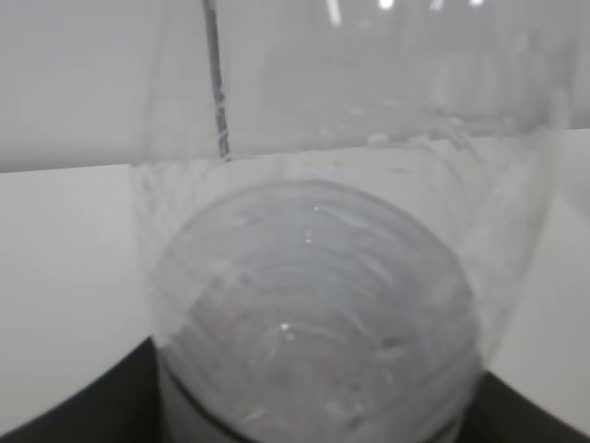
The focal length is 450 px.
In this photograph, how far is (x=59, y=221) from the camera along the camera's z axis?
0.966 ft

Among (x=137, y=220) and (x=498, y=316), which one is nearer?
(x=498, y=316)

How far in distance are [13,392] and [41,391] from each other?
0.012 meters

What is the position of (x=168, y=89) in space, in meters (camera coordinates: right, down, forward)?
(-0.089, -0.081, 0.318)

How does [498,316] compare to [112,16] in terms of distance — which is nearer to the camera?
[498,316]

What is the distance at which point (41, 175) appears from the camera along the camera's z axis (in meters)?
0.335

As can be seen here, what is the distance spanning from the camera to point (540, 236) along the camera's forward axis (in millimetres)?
283

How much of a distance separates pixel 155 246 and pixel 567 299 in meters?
0.233

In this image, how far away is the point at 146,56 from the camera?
0.306 m

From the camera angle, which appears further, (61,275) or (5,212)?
(5,212)

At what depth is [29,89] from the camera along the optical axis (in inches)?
12.23

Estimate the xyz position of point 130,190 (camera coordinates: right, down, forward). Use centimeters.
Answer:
(-11.6, -1.1, 32.2)

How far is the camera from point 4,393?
198mm

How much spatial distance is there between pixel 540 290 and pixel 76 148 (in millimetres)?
324

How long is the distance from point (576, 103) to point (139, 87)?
360mm

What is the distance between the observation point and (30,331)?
0.739 feet

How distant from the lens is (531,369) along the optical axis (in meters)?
0.209
